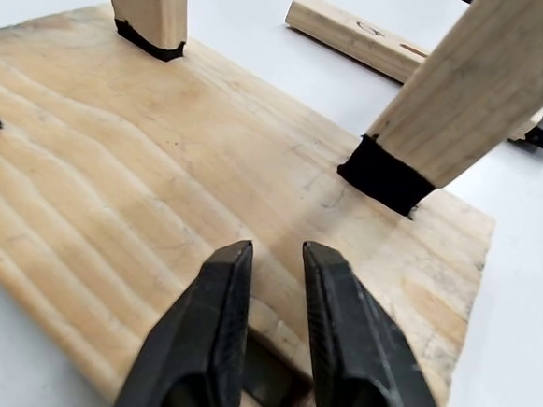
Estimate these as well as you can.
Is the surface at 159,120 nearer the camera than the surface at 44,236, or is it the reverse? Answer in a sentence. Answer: In the depth comparison of the surface at 159,120 and the surface at 44,236, the closer one is the surface at 44,236.
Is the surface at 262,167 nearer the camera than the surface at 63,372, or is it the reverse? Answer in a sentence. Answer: In the depth comparison of the surface at 262,167 and the surface at 63,372, the closer one is the surface at 63,372.
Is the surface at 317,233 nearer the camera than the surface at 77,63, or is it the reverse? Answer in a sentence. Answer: In the depth comparison of the surface at 317,233 and the surface at 77,63, the closer one is the surface at 317,233.
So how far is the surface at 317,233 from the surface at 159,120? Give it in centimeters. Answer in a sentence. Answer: Measured point to point, the surface at 317,233 and the surface at 159,120 are 9.2 cm apart.
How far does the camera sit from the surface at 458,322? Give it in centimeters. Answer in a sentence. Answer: The surface at 458,322 has a depth from the camera of 10.0 cm.
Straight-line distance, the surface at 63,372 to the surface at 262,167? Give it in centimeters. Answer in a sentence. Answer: A string stretched from the surface at 63,372 to the surface at 262,167 would measure 10.6 cm.
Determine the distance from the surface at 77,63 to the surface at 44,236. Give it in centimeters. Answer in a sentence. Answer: The real-world distance between the surface at 77,63 and the surface at 44,236 is approximately 10.5 cm.
